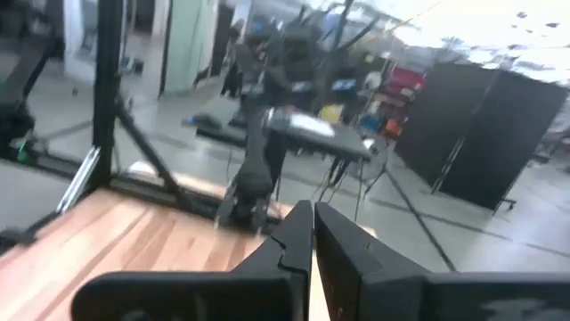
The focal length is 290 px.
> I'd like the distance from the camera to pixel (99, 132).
666 millimeters
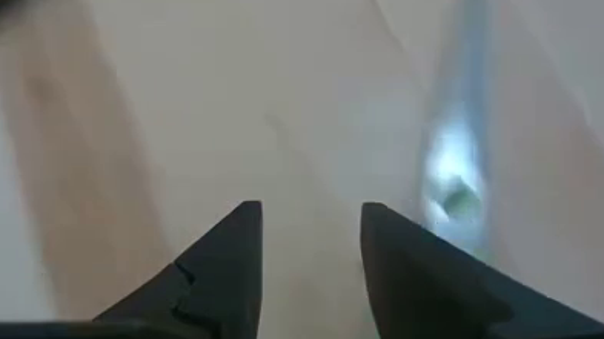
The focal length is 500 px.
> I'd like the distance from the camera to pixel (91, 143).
162 millimeters
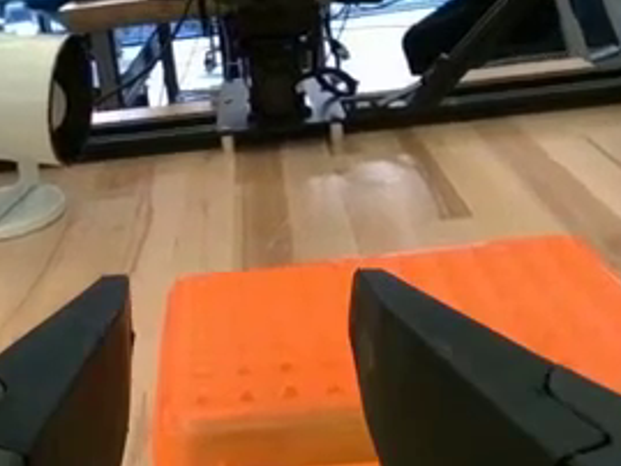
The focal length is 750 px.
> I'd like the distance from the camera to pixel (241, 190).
644 millimeters
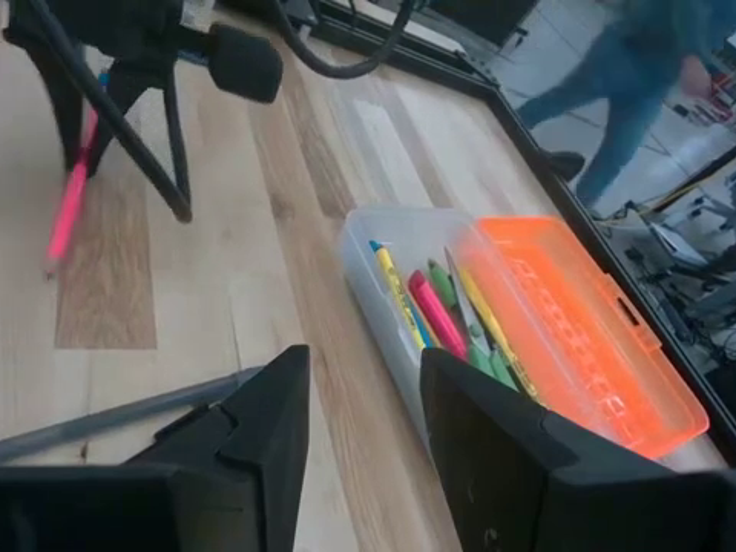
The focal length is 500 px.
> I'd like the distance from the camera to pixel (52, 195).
261 millimeters
